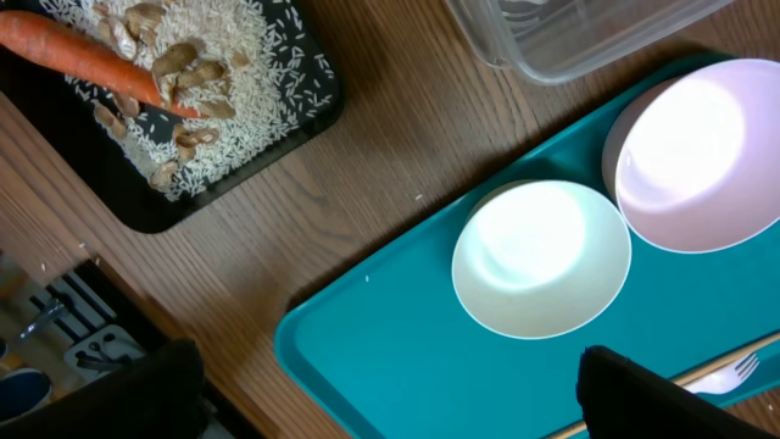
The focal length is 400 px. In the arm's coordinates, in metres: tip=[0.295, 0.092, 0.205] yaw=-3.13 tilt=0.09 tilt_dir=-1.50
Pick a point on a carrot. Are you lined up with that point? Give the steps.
Carrot: pixel (39, 38)
Where the gripper would land: (392, 162)
Offset right in the picture ≈ -0.221 m
Offset up in the picture ≈ 0.082 m
Picture right, in the arm's axes = (cos(yaw), sin(yaw)) = (cos(-3.13), sin(-3.13)) = (-1.000, -0.012)
Picture up, in the arm's axes = (-sin(yaw), cos(yaw)) = (0.012, -1.000)
Move = offset right × picture right + offset up × picture up = -0.221 × (-1.000, -0.012) + 0.082 × (0.012, -1.000) = (0.222, -0.079) m
New position = tip + move = (0.295, 0.092) + (0.222, -0.079) = (0.517, 0.013) m
Length of the move = √(0.222² + (-0.079)²) = 0.236 m
Lined up (within 0.02 m)? 0.236 ≥ 0.02, so no
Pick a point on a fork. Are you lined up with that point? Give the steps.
Fork: pixel (722, 379)
Where the gripper would land: (392, 162)
Offset right in the picture ≈ 0.297 m
Offset up in the picture ≈ -0.186 m
Picture right, in the arm's axes = (cos(yaw), sin(yaw)) = (cos(-3.13), sin(-3.13)) = (-1.000, -0.012)
Picture up, in the arm's axes = (-sin(yaw), cos(yaw)) = (0.012, -1.000)
Move = offset right × picture right + offset up × picture up = 0.297 × (-1.000, -0.012) + (-0.186) × (0.012, -1.000) = (-0.299, 0.182) m
New position = tip + move = (0.295, 0.092) + (-0.299, 0.182) = (-0.004, 0.274) m
Length of the move = √((-0.299)² + 0.182²) = 0.350 m
Lined up (within 0.02 m)? 0.350 ≥ 0.02, so no
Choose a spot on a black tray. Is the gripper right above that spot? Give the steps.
Black tray: pixel (33, 85)
Where the gripper would land: (392, 162)
Offset right in the picture ≈ -0.250 m
Offset up in the picture ≈ 0.053 m
Picture right, in the arm's axes = (cos(yaw), sin(yaw)) = (cos(-3.13), sin(-3.13)) = (-1.000, -0.012)
Picture up, in the arm's axes = (-sin(yaw), cos(yaw)) = (0.012, -1.000)
Move = offset right × picture right + offset up × picture up = -0.250 × (-1.000, -0.012) + 0.053 × (0.012, -1.000) = (0.251, -0.050) m
New position = tip + move = (0.295, 0.092) + (0.251, -0.050) = (0.546, 0.042) m
Length of the move = √(0.251² + (-0.050)²) = 0.256 m
Lined up (within 0.02 m)? 0.256 ≥ 0.02, so no
